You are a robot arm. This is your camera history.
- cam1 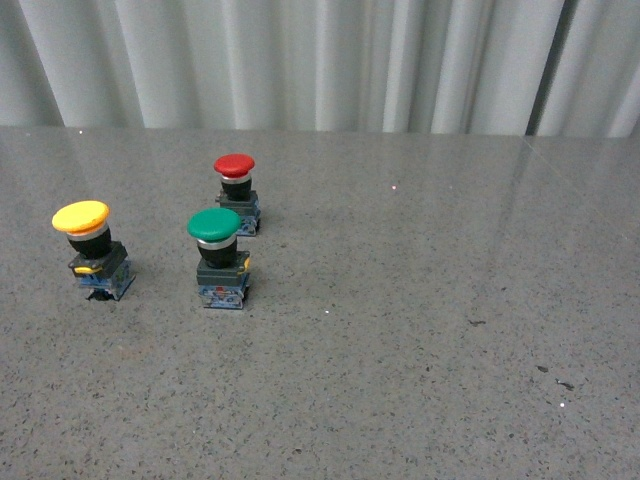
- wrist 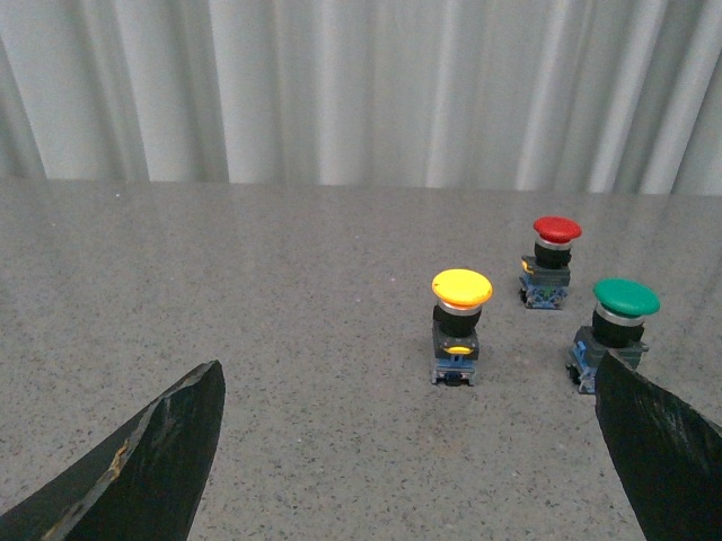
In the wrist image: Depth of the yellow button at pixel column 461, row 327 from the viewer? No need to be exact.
The yellow button at pixel column 461, row 327 appears at a camera distance of 0.29 metres.

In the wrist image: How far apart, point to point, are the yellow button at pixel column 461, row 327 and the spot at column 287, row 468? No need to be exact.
The yellow button at pixel column 461, row 327 and the spot at column 287, row 468 sit about 0.14 metres from each other.

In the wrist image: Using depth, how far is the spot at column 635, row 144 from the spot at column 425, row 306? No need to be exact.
The segment joining the spot at column 635, row 144 and the spot at column 425, row 306 has a length of 0.49 metres.

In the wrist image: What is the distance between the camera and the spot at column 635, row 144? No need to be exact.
The distance from the camera to the spot at column 635, row 144 is 0.66 metres.

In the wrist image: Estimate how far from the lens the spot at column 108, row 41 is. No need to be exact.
The spot at column 108, row 41 lies at roughly 0.63 metres from the camera.

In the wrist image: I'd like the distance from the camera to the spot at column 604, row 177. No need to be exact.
Measured from the camera, the spot at column 604, row 177 is 0.67 metres away.

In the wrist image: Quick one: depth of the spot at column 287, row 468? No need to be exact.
The spot at column 287, row 468 is at a depth of 0.25 metres.

